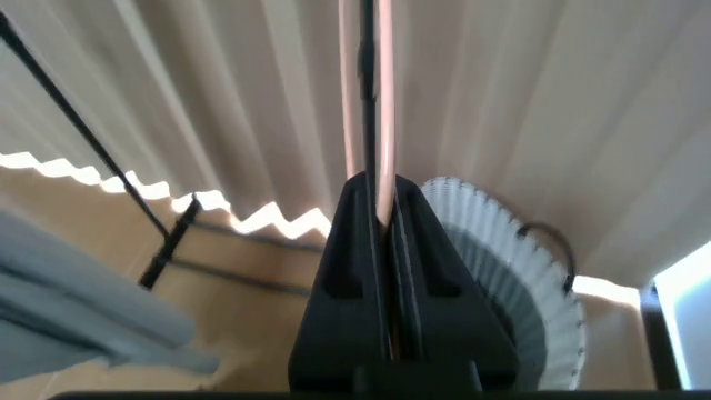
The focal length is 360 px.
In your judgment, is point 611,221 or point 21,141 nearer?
point 611,221

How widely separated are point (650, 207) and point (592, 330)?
0.418 metres

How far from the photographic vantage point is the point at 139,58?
0.790 meters

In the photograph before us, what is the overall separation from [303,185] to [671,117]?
87.1 cm

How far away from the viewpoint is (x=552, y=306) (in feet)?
2.122

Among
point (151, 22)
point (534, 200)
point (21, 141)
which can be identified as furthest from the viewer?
point (21, 141)

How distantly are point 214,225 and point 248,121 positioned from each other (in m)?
0.477

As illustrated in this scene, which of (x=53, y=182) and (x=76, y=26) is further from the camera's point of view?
(x=53, y=182)

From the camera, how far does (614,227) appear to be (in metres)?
0.904

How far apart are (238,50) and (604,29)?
68.4 cm

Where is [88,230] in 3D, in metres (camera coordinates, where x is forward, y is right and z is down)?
(1.262, -0.946, 0.102)

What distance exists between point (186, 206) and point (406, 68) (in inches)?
37.97

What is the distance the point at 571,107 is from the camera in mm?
717

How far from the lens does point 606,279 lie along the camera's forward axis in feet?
3.555

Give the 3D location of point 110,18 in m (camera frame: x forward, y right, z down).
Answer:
(0.717, -0.494, -0.371)

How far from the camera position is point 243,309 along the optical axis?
107.8 cm

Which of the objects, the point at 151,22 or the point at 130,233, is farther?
the point at 130,233

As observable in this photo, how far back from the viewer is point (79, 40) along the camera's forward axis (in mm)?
834

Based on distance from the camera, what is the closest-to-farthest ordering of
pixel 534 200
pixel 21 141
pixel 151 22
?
pixel 151 22 < pixel 534 200 < pixel 21 141

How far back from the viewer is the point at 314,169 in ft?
3.384

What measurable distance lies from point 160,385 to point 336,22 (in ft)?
3.352

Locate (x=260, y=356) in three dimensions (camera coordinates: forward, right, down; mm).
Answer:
(1002, -264, 431)

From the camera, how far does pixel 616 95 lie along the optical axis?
67.7 centimetres
